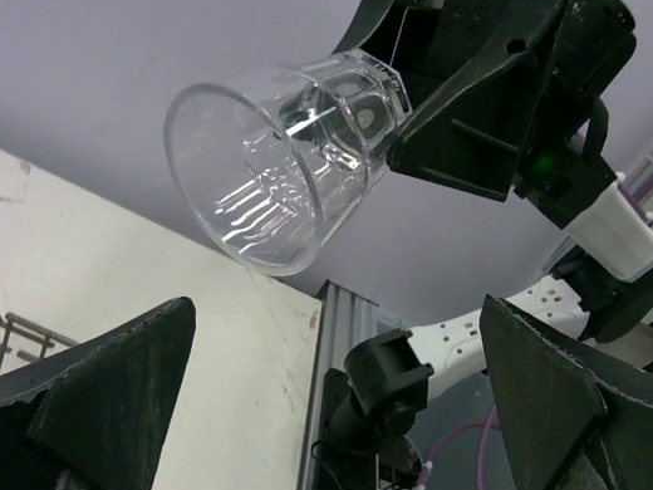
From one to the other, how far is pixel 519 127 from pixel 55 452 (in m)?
0.200

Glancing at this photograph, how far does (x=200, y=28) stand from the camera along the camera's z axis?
65.3 cm

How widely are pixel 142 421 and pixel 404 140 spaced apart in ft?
0.383

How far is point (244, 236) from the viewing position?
0.163 metres

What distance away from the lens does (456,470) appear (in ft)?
2.012

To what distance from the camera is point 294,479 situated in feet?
1.628

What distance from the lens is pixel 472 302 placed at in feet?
2.678

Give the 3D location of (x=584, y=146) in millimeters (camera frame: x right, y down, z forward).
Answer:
(183, -70, 335)

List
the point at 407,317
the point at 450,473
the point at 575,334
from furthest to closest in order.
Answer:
the point at 407,317 → the point at 450,473 → the point at 575,334

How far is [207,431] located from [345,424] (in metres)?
0.140

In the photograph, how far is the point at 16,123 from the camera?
0.731m

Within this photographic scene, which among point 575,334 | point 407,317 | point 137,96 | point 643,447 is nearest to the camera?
point 643,447

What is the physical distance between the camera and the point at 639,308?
0.488 metres

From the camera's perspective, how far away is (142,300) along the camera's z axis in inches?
23.36

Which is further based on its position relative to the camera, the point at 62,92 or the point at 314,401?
the point at 62,92

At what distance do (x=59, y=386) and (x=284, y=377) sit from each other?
533 mm

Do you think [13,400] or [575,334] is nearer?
[13,400]

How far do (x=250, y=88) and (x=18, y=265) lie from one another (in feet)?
1.725

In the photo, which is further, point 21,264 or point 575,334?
point 21,264

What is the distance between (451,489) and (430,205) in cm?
39.3

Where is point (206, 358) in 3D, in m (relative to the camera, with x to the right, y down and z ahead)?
(-0.137, 0.130, 0.569)

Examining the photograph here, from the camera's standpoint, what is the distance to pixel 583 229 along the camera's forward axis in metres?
0.409

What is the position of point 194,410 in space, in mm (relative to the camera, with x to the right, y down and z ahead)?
(-135, 169, 507)
